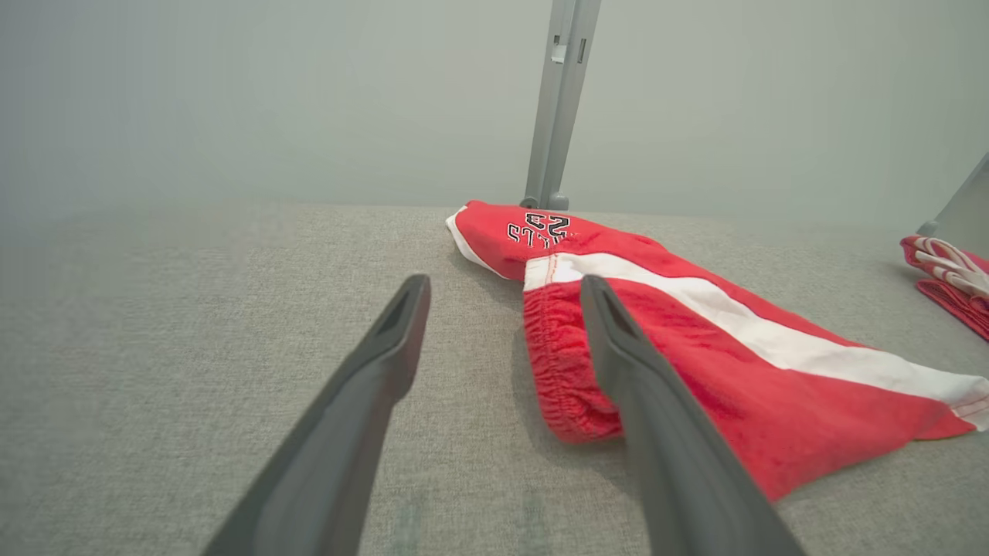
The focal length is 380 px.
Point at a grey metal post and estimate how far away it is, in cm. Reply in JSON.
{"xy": [559, 100], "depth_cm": 57.8}
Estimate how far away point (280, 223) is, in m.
0.297
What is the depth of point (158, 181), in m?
0.551
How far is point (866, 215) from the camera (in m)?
0.793
